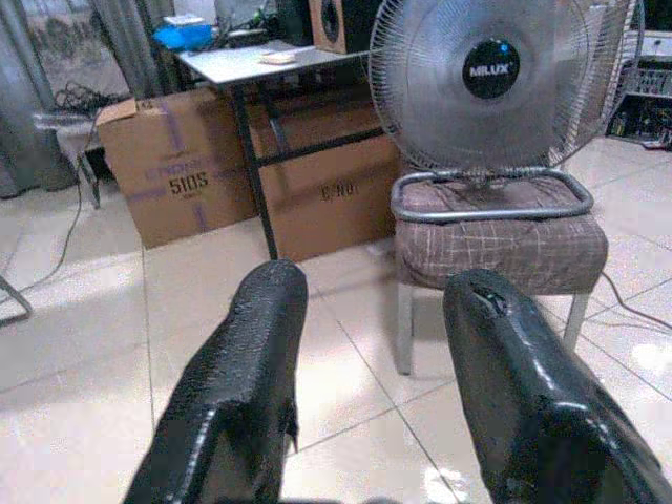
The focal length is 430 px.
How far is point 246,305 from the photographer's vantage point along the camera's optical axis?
77 millimetres

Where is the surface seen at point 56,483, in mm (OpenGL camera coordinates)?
(-610, -503, -918)

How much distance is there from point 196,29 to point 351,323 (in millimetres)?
1172

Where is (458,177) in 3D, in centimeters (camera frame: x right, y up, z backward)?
(28.9, 17.6, -103.3)

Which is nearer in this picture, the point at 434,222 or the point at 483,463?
the point at 483,463

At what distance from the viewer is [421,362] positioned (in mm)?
1088

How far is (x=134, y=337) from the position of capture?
127.1cm

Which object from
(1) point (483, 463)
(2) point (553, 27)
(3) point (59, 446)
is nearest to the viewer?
(1) point (483, 463)

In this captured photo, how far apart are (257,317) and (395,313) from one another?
3.945 feet

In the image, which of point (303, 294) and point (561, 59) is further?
point (561, 59)

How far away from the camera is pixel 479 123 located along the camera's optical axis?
0.795 m

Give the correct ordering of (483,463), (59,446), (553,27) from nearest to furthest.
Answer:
(483,463)
(553,27)
(59,446)

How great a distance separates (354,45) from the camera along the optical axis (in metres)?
1.035

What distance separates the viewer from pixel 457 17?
2.427 ft

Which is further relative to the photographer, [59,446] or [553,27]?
[59,446]

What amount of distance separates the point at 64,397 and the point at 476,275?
1324 millimetres

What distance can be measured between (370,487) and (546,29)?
0.916m

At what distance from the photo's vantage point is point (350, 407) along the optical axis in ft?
3.286

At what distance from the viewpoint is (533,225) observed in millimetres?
823

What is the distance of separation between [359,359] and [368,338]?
0.251 ft

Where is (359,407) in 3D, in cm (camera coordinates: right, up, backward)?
(4.8, -36.9, -99.9)

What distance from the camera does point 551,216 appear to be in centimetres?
83.2

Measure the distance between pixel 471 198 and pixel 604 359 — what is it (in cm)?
54.2
